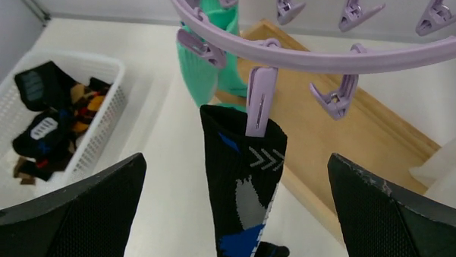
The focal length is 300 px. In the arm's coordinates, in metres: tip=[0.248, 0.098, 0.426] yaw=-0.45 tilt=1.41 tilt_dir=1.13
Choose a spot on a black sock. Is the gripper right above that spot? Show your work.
Black sock: at (243, 164)
Where the gripper would land: (247, 201)
Offset right in the image ≈ -0.001 m
Offset up in the image ≈ 0.020 m
Image right, in the arm's axes = (cos(yaw), sin(yaw)) = (cos(-0.45), sin(-0.45)) = (0.900, -0.435)
Image up, in the arm's axes = (-sin(yaw), cos(yaw)) = (0.435, 0.900)
Move = offset right * image right + offset up * image up = -0.001 * (0.900, -0.435) + 0.020 * (0.435, 0.900) = (0.008, 0.018) m
Goal = tip + move = (0.248, 0.098) + (0.008, 0.018) = (0.256, 0.116) m
Distance to move = sqrt(0.008^2 + 0.018^2) = 0.01970 m
Lined up (within 0.02 m)? 0.01970 < 0.02, so yes
